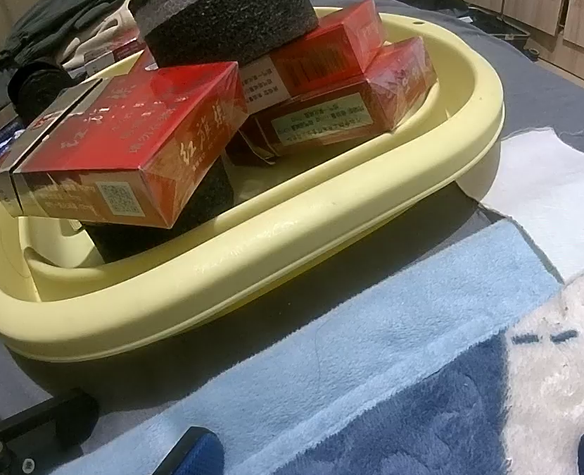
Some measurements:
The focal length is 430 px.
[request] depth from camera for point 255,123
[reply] 0.199 meters.
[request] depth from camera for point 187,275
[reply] 0.129 meters.
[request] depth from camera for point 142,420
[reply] 0.129 meters.
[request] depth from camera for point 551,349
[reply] 0.106 meters.
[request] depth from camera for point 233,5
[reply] 0.152 meters.
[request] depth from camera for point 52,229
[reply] 0.203 meters.
